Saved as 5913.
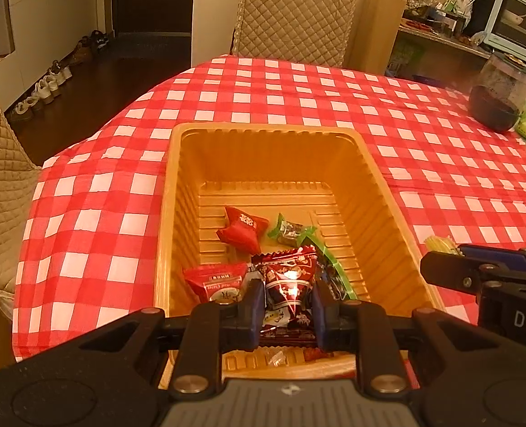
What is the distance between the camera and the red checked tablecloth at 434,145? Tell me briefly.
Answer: Around 0.518 metres.
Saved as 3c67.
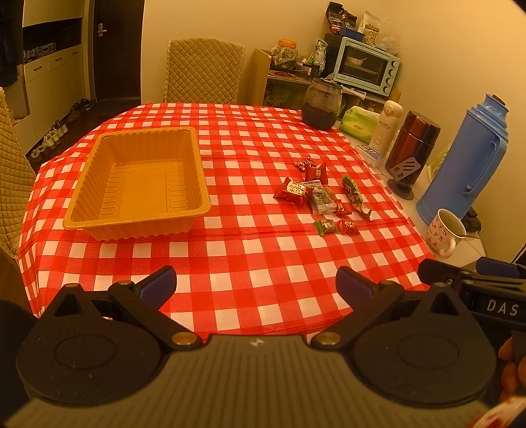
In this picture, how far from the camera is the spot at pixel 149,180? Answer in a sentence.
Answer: The camera is 0.450 metres from the spot at pixel 149,180.
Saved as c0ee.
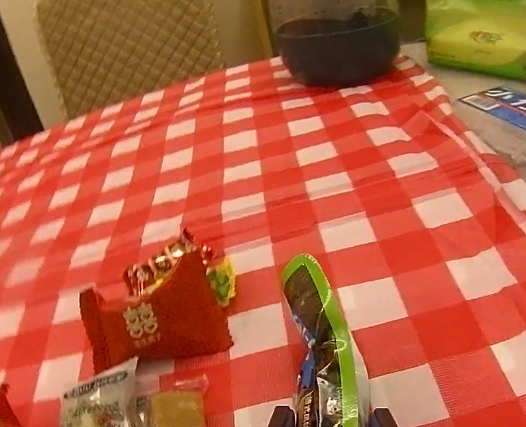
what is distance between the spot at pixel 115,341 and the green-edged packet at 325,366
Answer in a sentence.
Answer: It's about 0.117 metres.
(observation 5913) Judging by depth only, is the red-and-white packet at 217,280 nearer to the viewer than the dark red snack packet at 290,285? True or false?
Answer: false
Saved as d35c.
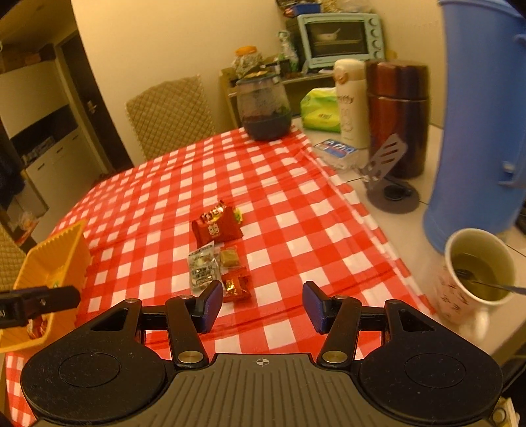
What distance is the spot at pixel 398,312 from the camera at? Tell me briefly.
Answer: Close to 0.075 metres.
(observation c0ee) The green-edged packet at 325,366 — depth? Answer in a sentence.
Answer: The depth is 0.139 metres.
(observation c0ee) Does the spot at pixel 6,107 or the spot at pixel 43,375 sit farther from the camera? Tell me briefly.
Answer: Probably the spot at pixel 6,107.
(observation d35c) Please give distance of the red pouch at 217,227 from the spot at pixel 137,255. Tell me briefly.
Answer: Just about 0.164 metres.
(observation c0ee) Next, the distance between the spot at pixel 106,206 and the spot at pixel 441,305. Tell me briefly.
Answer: approx 0.273 metres
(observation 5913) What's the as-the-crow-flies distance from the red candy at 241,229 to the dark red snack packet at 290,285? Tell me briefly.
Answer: Around 0.163 metres.
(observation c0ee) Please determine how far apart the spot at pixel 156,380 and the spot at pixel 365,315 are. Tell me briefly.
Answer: Looks like 0.103 metres.
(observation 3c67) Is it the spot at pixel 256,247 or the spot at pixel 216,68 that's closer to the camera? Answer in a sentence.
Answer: That would be the spot at pixel 256,247.
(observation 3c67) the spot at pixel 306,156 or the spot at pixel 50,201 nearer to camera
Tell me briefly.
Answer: Should be the spot at pixel 50,201.
